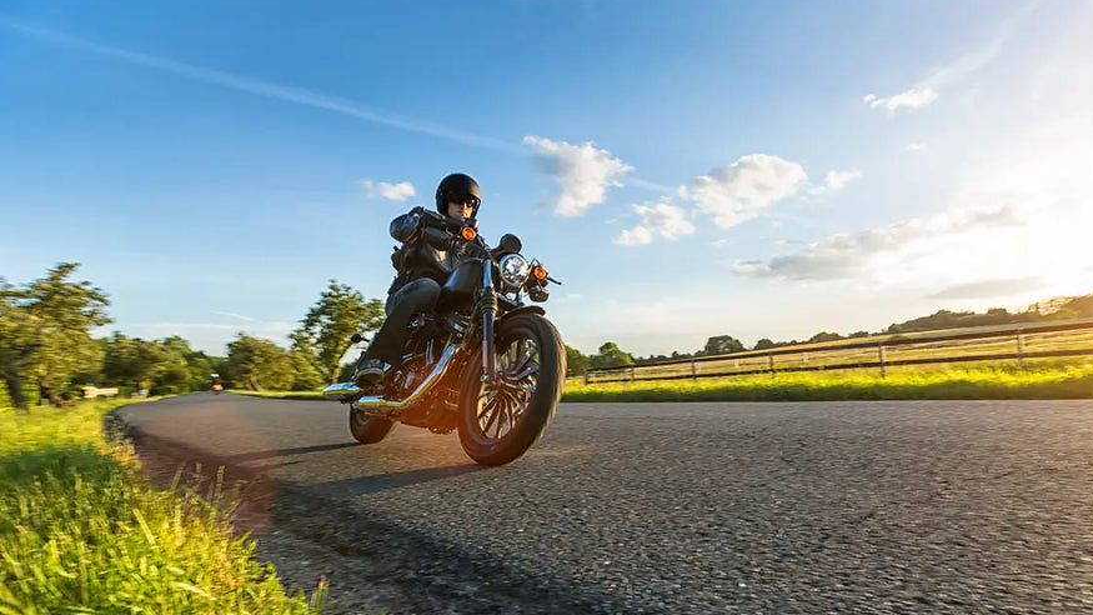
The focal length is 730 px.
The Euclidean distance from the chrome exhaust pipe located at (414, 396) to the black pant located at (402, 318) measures 0.48 m.
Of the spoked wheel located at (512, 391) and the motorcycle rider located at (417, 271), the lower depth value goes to the spoked wheel.
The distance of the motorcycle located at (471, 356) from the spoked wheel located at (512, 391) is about 0.31 m.
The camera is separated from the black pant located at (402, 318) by 3.60 m.
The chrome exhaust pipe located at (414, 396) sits 3.33 m from the camera.
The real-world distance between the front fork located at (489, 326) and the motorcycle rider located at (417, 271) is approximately 0.93 m.
